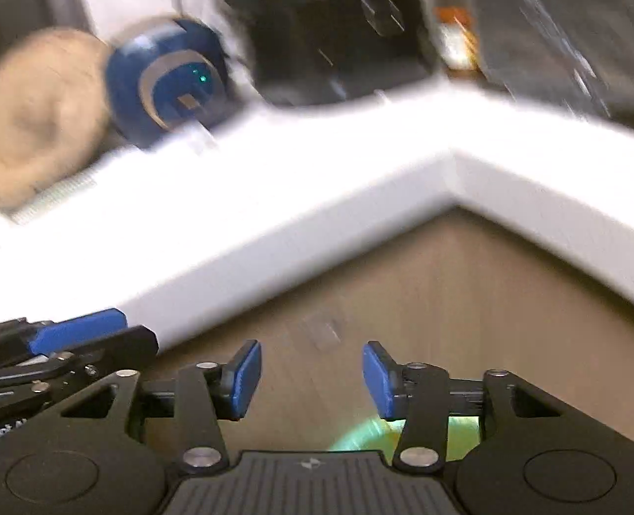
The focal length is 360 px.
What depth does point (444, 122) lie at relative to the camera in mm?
313

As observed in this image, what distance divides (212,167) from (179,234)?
5.58 inches

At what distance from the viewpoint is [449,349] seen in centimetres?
42.7

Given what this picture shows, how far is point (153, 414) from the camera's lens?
0.243 ft

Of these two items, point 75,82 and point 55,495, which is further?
point 75,82

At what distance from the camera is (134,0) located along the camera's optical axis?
533 mm

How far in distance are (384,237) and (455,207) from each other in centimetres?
7.5

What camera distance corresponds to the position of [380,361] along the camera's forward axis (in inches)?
4.07

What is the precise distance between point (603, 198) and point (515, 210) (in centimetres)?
7.7

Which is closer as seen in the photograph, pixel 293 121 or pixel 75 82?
pixel 293 121

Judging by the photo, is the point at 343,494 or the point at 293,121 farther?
the point at 293,121

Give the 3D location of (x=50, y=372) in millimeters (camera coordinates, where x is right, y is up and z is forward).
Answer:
(-103, -45, 110)

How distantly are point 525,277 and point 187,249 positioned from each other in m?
0.272

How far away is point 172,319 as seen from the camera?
243mm

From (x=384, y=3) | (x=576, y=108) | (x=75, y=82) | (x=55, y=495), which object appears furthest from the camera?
(x=75, y=82)

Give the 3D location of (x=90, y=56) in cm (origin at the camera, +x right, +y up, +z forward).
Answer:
(-41.6, 37.6, 50.8)

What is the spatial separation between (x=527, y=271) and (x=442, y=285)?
111mm

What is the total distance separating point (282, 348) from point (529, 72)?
382 millimetres

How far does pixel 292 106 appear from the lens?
52.4cm

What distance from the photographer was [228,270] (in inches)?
9.71

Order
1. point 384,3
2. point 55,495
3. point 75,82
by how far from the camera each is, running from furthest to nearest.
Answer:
point 75,82 → point 384,3 → point 55,495

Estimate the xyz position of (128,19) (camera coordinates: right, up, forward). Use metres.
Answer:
(-0.374, 0.480, 0.548)

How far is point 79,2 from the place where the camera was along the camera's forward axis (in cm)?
51.0
